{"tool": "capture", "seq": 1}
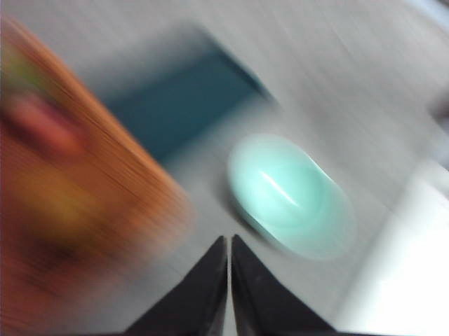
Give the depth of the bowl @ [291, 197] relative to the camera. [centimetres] 43.3 cm
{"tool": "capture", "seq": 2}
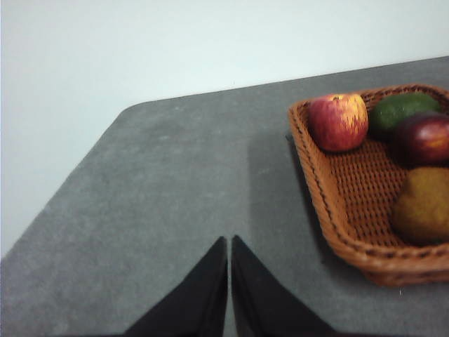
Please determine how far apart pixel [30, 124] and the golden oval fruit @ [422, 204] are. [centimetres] 83.1 cm
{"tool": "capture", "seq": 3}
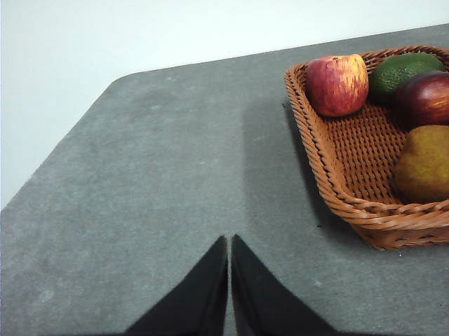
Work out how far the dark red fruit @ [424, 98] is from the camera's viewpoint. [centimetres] 30.8 cm
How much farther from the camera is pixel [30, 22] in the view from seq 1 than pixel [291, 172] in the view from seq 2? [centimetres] 8.4 cm
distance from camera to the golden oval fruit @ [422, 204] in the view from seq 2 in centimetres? 25.2 cm
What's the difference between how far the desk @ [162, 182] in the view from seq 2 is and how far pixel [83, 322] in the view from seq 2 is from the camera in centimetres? 16.7 cm
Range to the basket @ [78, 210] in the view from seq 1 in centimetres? 32.2 cm
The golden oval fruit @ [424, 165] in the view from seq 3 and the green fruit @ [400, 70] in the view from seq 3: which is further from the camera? The green fruit
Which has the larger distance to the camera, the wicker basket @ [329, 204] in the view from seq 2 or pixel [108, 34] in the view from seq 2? Pixel [108, 34] in the view from seq 2
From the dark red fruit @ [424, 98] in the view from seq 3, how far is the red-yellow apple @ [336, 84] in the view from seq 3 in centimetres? 8.6 cm
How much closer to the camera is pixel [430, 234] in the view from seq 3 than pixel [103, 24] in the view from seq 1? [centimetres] 31.5 cm
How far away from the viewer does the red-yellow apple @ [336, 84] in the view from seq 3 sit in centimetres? 35.3 cm
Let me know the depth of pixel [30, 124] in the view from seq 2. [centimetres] 77.3 cm
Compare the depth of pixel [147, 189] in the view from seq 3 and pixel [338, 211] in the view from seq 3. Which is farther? Pixel [147, 189] in the view from seq 3
